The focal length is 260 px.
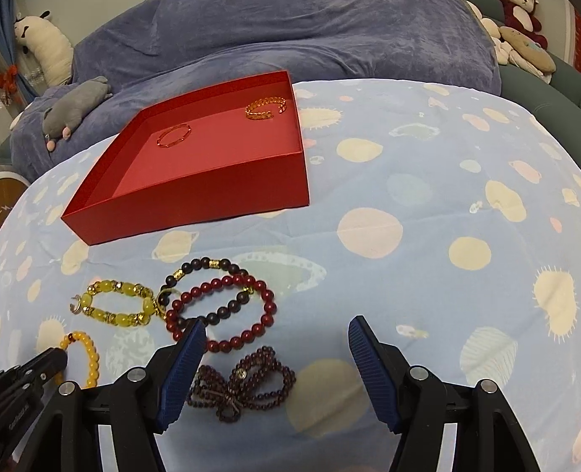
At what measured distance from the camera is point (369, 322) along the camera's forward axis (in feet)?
0.460

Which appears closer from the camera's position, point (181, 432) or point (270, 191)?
point (181, 432)

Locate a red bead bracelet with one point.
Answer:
[268, 307]

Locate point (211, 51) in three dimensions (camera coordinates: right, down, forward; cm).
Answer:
(-34.5, -85.9, 93.5)

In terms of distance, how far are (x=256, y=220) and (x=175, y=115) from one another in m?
0.278

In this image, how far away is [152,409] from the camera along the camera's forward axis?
56mm

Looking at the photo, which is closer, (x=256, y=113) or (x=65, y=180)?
(x=256, y=113)

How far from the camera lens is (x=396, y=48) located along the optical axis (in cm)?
69.8

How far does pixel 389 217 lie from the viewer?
0.187 meters

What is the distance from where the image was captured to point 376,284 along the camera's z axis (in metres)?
0.155

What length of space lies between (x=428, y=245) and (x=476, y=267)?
4.0 centimetres

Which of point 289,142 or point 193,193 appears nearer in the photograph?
point 193,193

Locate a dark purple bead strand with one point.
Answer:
(242, 384)

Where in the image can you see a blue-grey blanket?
(318, 29)

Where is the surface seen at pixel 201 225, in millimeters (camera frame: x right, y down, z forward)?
(-74, -10, 209)

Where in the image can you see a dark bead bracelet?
[200,267]

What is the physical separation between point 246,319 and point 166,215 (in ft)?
0.368

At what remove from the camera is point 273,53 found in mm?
742

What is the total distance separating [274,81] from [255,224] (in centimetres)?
24.9

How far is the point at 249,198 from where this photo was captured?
19.2 centimetres

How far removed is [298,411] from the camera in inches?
4.48
